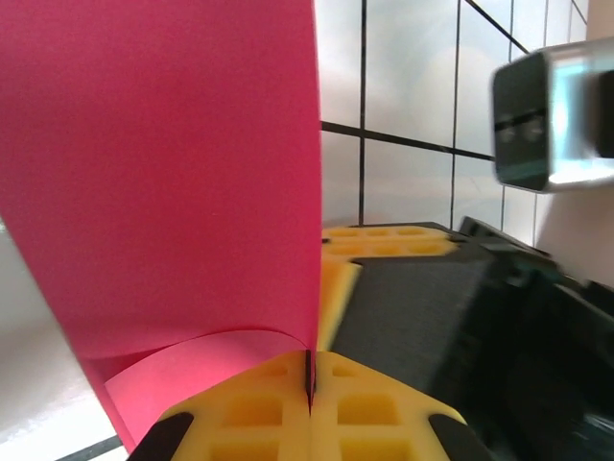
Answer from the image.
<question>What's the range from the camera to the spot at pixel <68, 142> in cm?</question>
<answer>around 9.3 centimeters</answer>
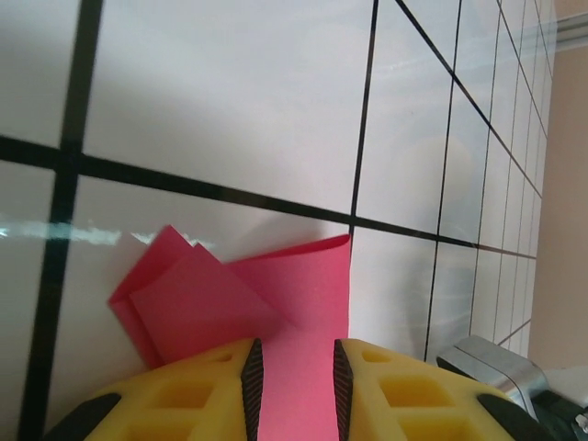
<question>What's the range from the camera to the spot at pixel <179, 97> in cm?</question>
<answer>around 8.1 centimeters</answer>
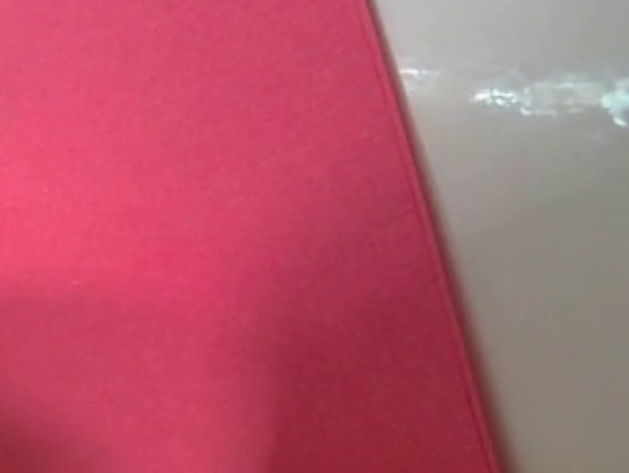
<question>What's the range from the camera to the spot at pixel <65, 367> in cm?</question>
<answer>around 10.7 centimeters</answer>
